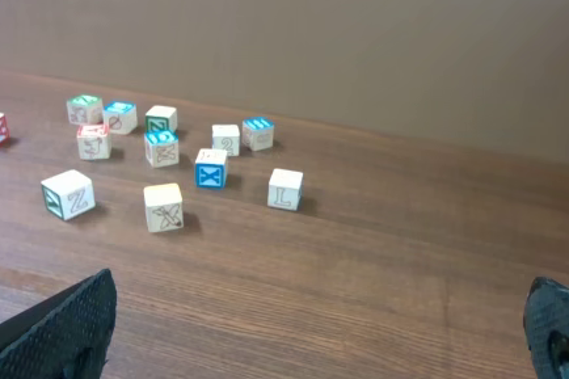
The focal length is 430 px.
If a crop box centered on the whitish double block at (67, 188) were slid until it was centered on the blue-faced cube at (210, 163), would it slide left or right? Right
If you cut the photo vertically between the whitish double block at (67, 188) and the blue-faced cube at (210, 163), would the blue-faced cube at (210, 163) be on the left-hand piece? No
